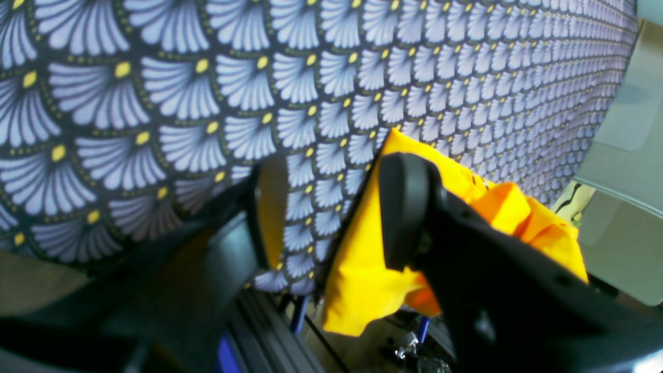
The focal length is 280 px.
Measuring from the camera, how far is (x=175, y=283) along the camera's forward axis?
6.3 cm

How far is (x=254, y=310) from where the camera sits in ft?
1.197

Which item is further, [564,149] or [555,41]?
[564,149]

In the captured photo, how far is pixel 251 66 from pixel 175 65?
0.033 m

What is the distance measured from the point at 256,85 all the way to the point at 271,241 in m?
0.082

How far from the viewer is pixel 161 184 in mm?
133

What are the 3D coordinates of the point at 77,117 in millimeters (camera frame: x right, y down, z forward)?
(-97, -27, 104)

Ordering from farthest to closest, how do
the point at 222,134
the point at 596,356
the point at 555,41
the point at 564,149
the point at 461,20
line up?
1. the point at 564,149
2. the point at 555,41
3. the point at 461,20
4. the point at 222,134
5. the point at 596,356

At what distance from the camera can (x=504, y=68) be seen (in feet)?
0.925

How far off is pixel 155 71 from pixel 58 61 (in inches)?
1.14

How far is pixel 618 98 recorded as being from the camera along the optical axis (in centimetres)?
62.9

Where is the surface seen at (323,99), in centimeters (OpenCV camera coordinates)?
(-0.8, -5.4, 16.8)

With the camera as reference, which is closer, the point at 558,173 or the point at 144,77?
the point at 144,77

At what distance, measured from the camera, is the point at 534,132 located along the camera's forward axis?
16.33 inches

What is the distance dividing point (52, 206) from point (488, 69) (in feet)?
1.062

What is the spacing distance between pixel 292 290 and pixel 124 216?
13.7 cm

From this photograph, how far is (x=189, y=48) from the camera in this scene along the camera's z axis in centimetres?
11.6

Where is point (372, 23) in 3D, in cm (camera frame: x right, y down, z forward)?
(2.1, -9.8, 16.5)

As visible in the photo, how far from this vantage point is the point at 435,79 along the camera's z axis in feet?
0.739

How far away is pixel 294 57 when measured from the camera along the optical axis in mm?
146

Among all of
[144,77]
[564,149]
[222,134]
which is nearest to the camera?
[144,77]

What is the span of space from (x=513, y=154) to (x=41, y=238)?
18.90 inches

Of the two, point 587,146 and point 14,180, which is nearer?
point 14,180
